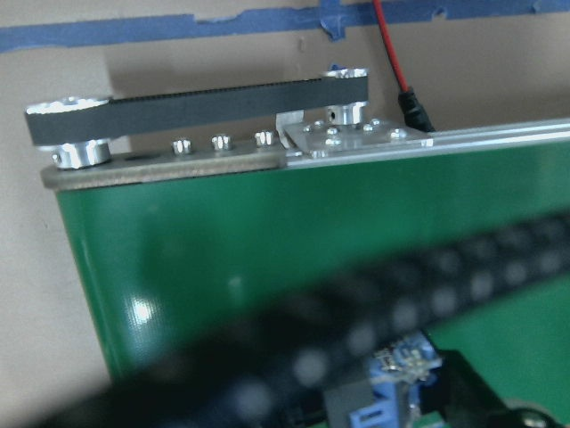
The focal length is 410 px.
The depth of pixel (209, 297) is 15 cm.
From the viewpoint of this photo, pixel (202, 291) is 15 cm away.
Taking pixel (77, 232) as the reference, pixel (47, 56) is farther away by 4 cm.
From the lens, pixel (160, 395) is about 11 cm away.
